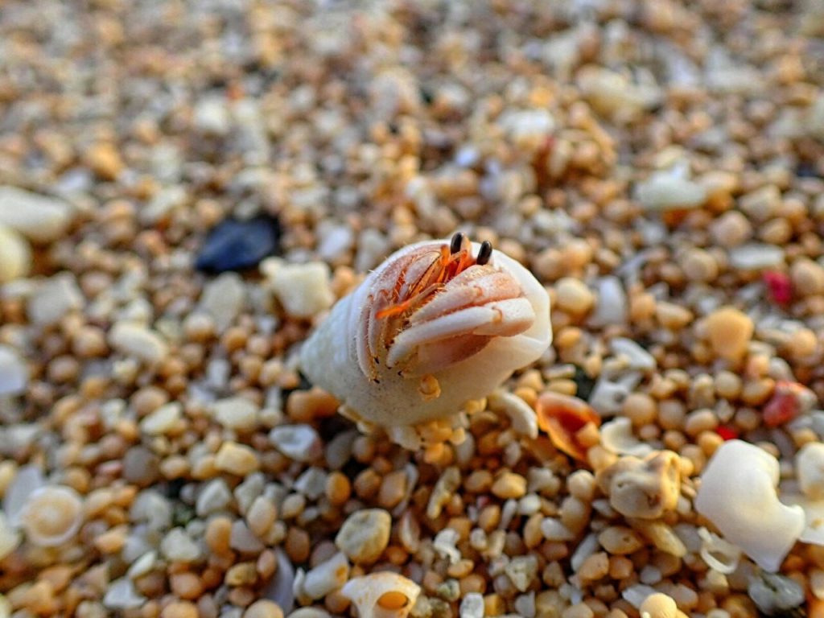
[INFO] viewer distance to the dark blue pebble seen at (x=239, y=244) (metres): 0.078
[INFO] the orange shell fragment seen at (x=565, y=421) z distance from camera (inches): 2.6
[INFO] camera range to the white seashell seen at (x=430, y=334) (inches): 2.2
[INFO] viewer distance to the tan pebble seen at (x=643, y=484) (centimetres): 6.0
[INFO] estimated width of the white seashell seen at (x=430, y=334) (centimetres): 0.9
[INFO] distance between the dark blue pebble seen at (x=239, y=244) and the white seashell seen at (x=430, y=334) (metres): 0.027
